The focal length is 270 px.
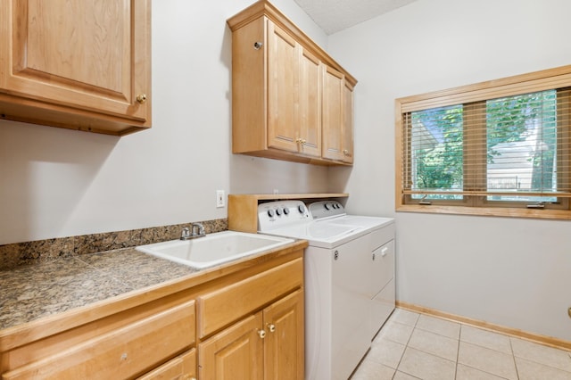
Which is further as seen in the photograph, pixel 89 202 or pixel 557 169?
pixel 557 169

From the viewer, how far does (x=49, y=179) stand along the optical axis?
3.64 ft

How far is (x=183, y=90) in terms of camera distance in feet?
5.16

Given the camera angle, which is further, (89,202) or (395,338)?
(395,338)

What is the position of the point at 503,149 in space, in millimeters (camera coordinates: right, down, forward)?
(1728, -322, 2125)

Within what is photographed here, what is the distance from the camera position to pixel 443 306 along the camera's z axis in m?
2.34

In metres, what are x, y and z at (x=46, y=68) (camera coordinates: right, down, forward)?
(-0.74, -0.38, 0.83)

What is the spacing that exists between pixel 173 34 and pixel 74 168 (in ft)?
2.98

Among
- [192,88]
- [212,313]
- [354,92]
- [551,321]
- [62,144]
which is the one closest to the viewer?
[212,313]

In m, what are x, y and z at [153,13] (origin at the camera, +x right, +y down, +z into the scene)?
(-0.70, -0.94, 1.44)

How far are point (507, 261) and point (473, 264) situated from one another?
224 mm

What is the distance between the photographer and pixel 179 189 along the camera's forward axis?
1560 mm

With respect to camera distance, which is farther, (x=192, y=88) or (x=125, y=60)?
(x=192, y=88)

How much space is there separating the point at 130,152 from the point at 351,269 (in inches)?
54.6

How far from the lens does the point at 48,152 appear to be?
3.64ft

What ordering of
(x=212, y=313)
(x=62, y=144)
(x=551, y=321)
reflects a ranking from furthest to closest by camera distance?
(x=551, y=321), (x=62, y=144), (x=212, y=313)

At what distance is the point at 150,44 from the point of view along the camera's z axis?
107 centimetres

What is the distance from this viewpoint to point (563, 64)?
192 cm

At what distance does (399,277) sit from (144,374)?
7.64 ft

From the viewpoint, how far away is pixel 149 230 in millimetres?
1416

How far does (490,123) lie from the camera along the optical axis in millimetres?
2182

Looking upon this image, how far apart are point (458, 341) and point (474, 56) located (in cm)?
226

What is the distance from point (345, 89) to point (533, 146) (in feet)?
5.06
